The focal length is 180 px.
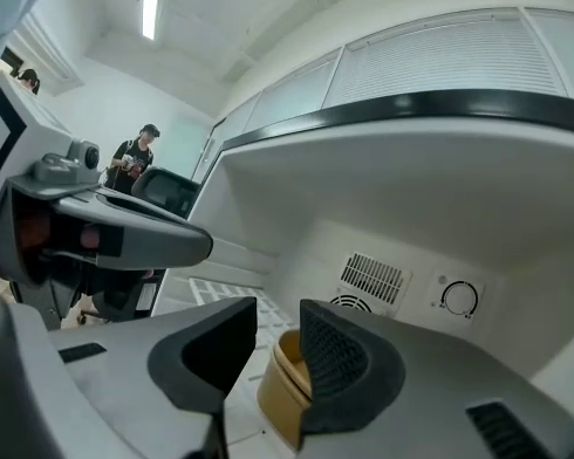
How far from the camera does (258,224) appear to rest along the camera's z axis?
12.18 inches

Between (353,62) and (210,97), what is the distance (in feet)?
12.433

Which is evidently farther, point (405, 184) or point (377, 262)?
point (377, 262)

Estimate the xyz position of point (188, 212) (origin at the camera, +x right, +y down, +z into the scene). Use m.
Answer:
(-0.152, -0.025, 0.249)

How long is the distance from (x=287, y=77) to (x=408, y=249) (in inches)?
71.14

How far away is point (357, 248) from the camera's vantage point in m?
0.282

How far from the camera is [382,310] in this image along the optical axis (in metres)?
0.227

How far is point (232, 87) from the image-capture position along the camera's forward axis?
10.836 feet

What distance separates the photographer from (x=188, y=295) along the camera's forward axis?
261 mm

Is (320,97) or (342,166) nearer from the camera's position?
(342,166)

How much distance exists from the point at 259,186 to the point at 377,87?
2.704ft

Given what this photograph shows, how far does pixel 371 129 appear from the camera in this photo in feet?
0.274

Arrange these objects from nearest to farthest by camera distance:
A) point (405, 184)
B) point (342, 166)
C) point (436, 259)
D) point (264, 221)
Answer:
1. point (405, 184)
2. point (342, 166)
3. point (436, 259)
4. point (264, 221)

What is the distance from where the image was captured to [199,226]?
24.6cm

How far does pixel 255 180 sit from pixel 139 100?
4.537 m

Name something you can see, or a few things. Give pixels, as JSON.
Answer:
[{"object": "container", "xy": [284, 382]}]

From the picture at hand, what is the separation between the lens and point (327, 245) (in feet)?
1.060

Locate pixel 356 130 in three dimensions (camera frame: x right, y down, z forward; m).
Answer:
(0.041, -0.056, 0.090)
